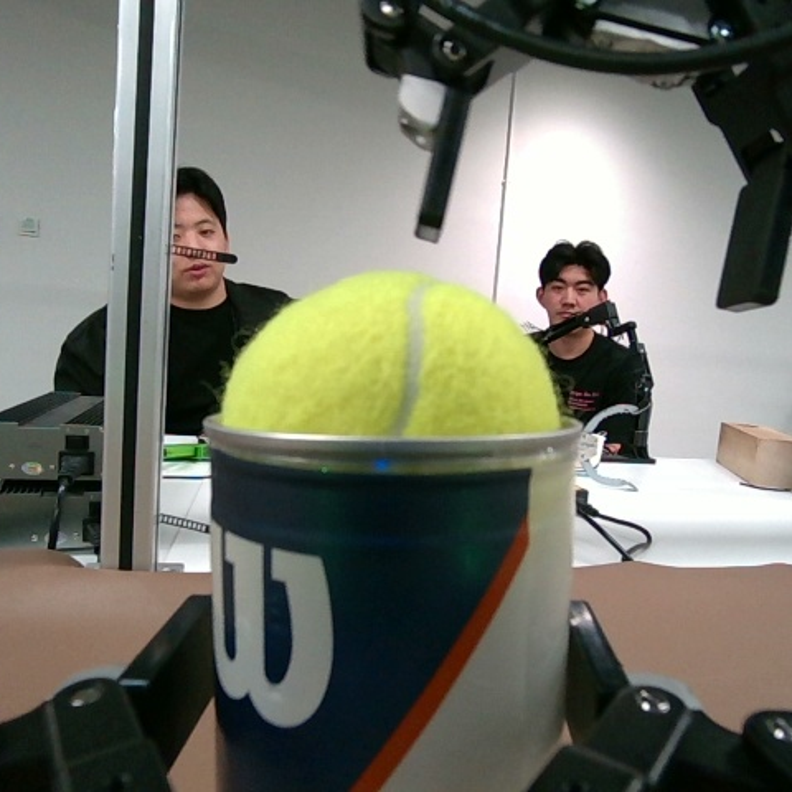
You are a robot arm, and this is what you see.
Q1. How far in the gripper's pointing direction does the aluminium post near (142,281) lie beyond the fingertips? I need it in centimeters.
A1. Still 33.4 cm.

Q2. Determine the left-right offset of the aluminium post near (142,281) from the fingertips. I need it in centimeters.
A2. Approximately 20.9 cm to the left.

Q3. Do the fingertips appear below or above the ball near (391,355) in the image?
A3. In the image, the fingertips are below the ball near (391,355).

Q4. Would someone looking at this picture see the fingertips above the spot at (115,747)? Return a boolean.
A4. True.

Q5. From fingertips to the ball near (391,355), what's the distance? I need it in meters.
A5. The fingertips are 0.093 m from the ball near (391,355).

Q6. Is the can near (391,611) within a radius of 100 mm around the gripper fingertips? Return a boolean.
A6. true

